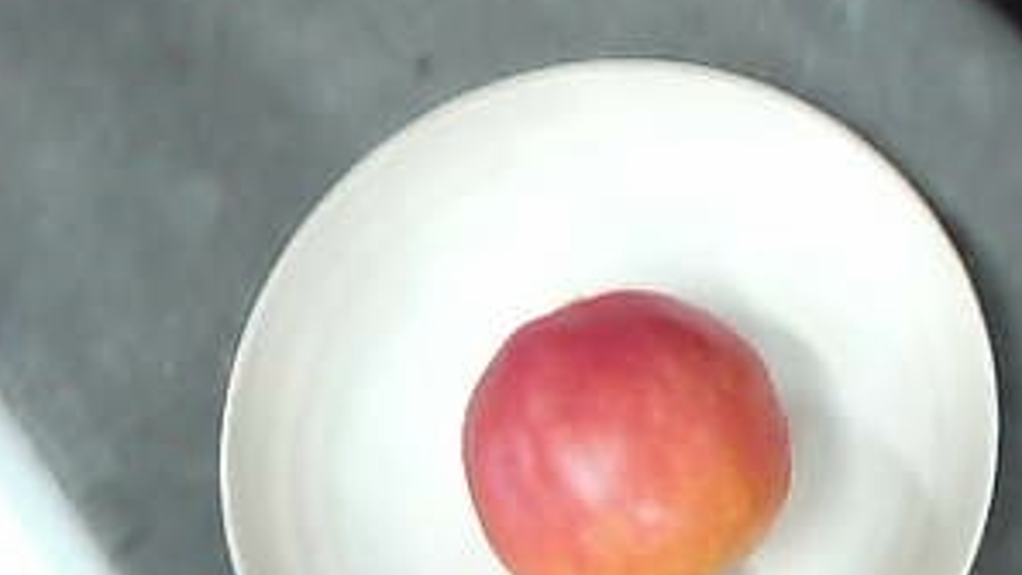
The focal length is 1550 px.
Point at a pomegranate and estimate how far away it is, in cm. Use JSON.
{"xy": [624, 445], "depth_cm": 34.9}
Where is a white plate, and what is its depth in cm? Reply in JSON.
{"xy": [686, 180], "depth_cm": 43.2}
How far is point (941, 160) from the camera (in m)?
0.436
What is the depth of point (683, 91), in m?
0.424
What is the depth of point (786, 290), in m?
0.427
